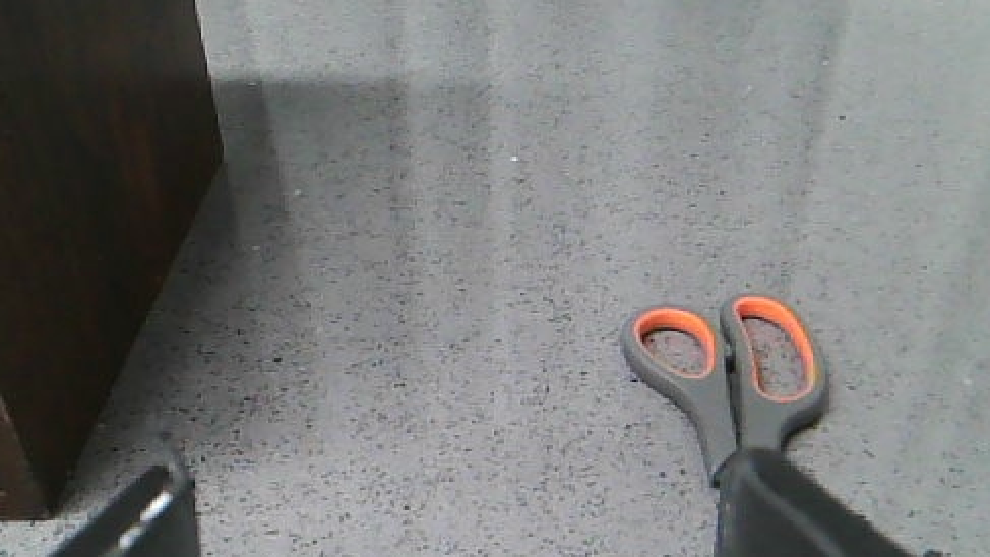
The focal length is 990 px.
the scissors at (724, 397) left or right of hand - Right.
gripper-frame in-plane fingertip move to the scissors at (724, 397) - 10.1 cm to the right / 11.0 cm down.
